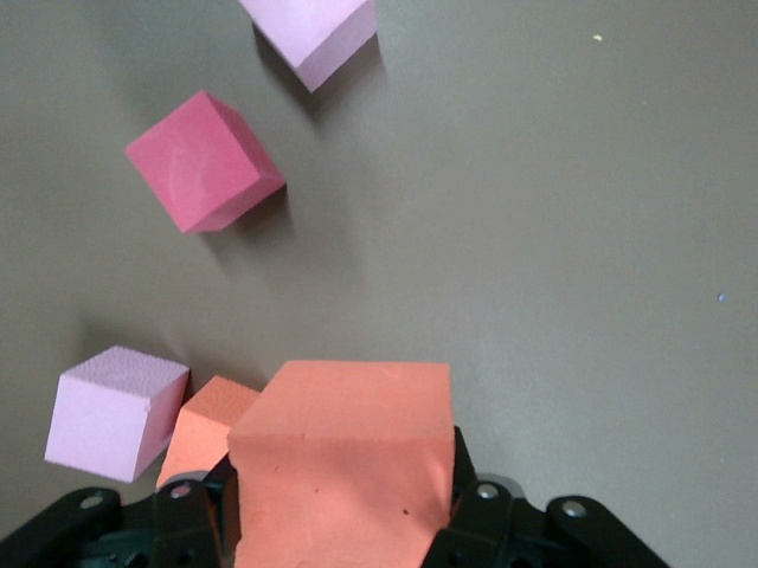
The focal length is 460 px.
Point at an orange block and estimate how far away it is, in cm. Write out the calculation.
Location: (344, 449)
Edges: (233, 464), (453, 464)
Apparent size = 453 - 233 = 220 px
Actual size ≈ 5.9 cm
Depth = focal length × actual size / apparent size = 460 × 5.9 / 220 = 12.3 cm
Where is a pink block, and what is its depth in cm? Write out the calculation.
Location: (120, 399)
Edges: (98, 473), (131, 351)
Apparent size = √((131 - 98)² + (473 - 351)²) = 126 px
Actual size ≈ 8.5 cm
Depth = focal length × actual size / apparent size = 460 × 8.5 / 126 = 31.0 cm
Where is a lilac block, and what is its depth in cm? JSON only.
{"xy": [320, 34], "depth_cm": 25.2}
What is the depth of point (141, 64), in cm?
31.3
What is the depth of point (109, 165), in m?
0.325
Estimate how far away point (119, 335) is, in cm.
34.6
